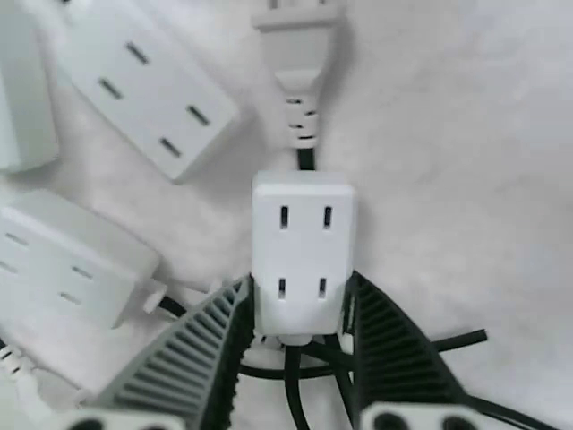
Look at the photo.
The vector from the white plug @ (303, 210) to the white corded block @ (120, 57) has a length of 6.4 cm.
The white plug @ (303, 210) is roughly 2.9 cm across.
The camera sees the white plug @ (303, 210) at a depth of 11.3 cm.
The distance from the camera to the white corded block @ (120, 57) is 11.1 cm.
